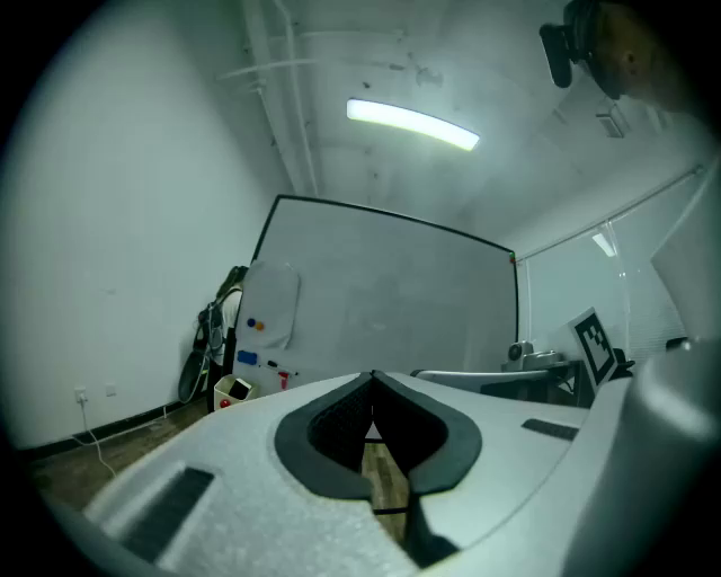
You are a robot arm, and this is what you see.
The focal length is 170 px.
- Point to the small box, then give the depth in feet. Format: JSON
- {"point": [233, 391], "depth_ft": 1.3}
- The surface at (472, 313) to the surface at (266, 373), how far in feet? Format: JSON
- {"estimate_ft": 2.7}
